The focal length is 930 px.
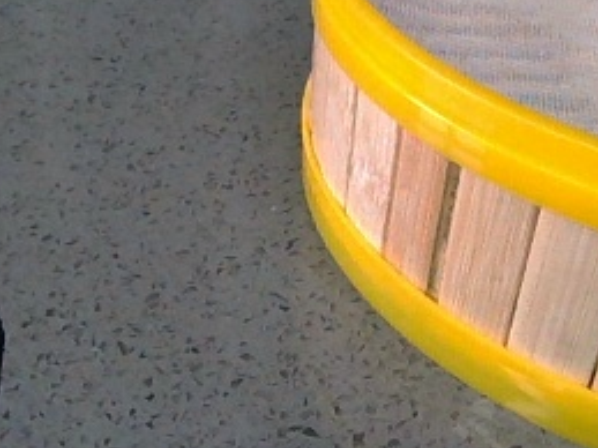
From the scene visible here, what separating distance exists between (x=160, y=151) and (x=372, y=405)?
0.358 feet

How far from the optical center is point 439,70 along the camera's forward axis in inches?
7.17

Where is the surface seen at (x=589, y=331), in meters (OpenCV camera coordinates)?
(0.055, 0.020, 0.177)

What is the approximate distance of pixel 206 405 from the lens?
0.654 ft

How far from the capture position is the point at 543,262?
0.176m

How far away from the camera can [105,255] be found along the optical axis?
235mm

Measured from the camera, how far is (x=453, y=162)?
0.181m

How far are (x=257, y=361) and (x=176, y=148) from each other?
8.8cm

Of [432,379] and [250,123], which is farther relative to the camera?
[250,123]

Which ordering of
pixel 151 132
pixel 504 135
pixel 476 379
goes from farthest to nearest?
pixel 151 132 > pixel 476 379 > pixel 504 135

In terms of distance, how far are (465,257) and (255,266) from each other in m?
0.064

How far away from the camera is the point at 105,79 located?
1.003 feet

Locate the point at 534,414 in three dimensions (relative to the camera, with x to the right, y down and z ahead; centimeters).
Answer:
(4.9, 3.9, 19.5)

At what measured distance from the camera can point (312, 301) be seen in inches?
8.89

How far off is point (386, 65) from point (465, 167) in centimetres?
2.8

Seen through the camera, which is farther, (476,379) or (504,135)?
(476,379)

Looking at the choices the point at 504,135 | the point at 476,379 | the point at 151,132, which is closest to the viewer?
the point at 504,135

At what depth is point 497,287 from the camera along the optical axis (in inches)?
7.33

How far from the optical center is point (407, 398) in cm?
20.3

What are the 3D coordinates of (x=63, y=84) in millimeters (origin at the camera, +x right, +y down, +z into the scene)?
(-78, -46, 302)

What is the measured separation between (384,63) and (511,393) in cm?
7.3

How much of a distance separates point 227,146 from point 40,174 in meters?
0.055
